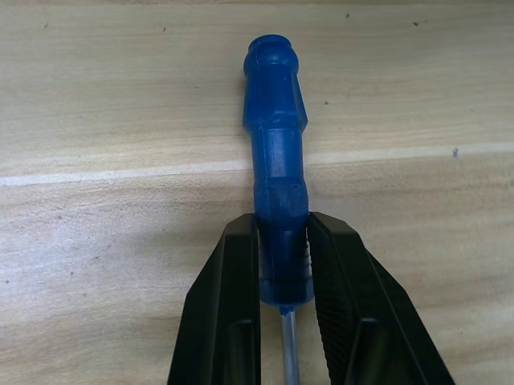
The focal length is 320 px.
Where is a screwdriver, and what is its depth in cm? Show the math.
Pixel: (277, 192)
Edges: (254, 210), (307, 208)
Size in the image = √((307 − 254)² + (210 − 208)²) = 53 px
Actual size ≈ 1.7 cm
Distance from the camera = focal length × actual size ÷ size in the image = 320 × 1.7 ÷ 53 = 10.3 cm
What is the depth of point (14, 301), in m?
0.103
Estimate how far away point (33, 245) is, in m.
0.107
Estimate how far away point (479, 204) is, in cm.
12.7
